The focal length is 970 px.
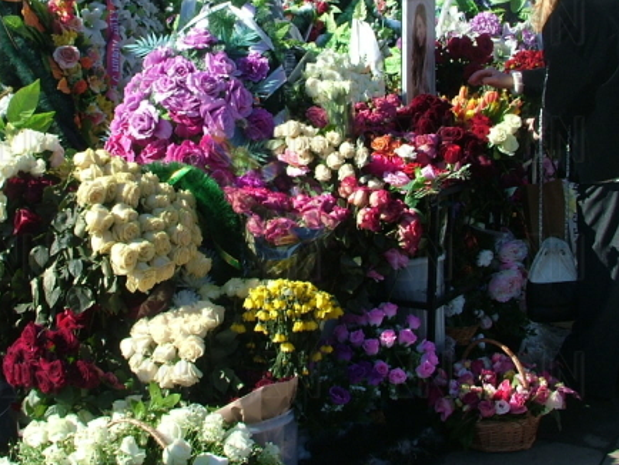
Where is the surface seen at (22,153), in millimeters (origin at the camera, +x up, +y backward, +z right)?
(283, -3433, -1032)

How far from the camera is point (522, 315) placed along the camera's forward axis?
4505mm

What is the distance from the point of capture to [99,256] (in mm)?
3221

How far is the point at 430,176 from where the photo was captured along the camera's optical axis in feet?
12.7

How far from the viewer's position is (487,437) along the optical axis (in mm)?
3834

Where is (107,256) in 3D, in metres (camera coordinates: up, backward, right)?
(-0.08, -3.19, -0.67)

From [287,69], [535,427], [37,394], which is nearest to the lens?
[37,394]

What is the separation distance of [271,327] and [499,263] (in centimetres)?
159

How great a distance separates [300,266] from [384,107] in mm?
1011

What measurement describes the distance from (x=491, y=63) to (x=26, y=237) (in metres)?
3.06

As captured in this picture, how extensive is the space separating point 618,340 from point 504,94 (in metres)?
1.21

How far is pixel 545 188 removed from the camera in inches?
181

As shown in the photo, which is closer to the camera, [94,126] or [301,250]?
[301,250]

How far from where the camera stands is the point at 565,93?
13.7 feet

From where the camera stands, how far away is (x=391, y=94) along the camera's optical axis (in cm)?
456

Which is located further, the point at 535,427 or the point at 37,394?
the point at 535,427

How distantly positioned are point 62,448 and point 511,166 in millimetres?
2584

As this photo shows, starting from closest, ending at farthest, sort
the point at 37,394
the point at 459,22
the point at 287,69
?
the point at 37,394
the point at 287,69
the point at 459,22

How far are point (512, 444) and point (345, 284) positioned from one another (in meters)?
0.89

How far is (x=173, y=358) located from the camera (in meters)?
3.11

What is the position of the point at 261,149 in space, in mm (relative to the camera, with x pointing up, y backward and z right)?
(351, -4066, -201)

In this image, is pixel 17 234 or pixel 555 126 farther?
pixel 555 126

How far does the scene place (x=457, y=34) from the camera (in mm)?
5696
